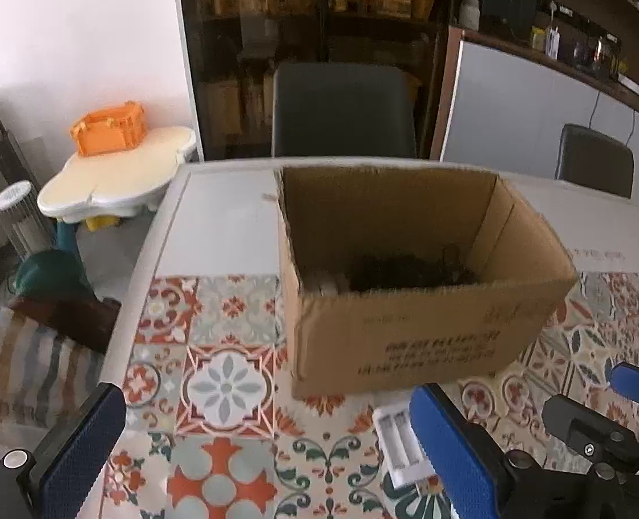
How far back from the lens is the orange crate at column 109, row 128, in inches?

44.6 inches

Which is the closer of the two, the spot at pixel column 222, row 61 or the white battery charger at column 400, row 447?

the white battery charger at column 400, row 447

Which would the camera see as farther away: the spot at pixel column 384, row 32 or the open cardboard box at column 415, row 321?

the spot at pixel column 384, row 32

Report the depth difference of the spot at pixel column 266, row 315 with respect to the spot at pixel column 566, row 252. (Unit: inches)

5.0 inches

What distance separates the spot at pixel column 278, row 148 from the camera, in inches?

34.0 inches

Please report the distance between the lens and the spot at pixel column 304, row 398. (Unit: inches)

11.8 inches

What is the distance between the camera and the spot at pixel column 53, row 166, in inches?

54.5 inches

